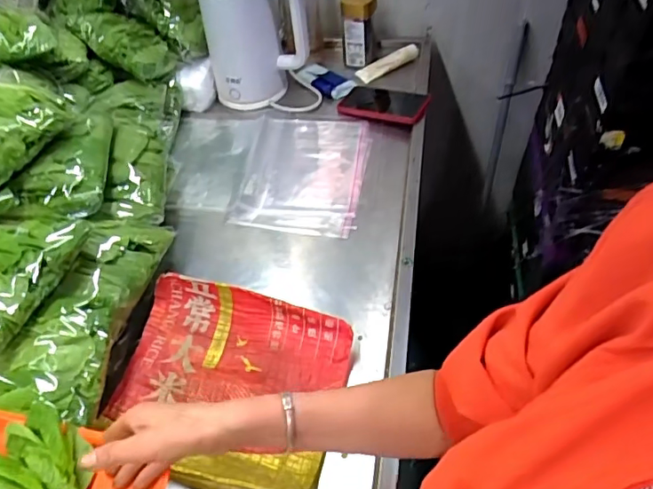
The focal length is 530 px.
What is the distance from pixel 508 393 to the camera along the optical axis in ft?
1.221

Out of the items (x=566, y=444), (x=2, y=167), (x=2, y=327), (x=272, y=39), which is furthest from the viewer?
(x=272, y=39)

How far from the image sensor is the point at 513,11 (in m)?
1.117

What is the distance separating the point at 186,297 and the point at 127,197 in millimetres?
174

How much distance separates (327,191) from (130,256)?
333mm

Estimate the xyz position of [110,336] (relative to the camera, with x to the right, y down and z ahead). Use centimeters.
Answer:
(-26.1, 11.2, 62.3)

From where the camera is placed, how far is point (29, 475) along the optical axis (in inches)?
17.14

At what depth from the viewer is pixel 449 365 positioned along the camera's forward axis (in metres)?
0.414

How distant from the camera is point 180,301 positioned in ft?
2.370

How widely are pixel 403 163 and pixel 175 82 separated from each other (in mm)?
445

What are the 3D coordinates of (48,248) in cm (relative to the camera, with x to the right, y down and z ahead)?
(-33.1, 0.4, 60.8)

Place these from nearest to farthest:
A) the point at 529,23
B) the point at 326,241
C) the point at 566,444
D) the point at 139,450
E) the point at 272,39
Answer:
1. the point at 566,444
2. the point at 139,450
3. the point at 326,241
4. the point at 272,39
5. the point at 529,23

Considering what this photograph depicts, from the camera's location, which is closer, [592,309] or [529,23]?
[592,309]

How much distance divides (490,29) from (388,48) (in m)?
0.232

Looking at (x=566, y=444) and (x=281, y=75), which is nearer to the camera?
(x=566, y=444)

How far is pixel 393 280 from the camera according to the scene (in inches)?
29.87

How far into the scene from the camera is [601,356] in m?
0.264

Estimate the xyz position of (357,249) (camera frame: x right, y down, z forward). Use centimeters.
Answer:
(4.5, 0.8, 79.4)

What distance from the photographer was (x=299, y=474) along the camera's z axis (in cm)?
58.7

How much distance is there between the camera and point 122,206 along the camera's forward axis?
2.432 ft

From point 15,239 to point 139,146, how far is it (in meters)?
0.248

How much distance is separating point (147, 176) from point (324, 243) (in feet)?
0.927

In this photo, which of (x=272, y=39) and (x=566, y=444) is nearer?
(x=566, y=444)
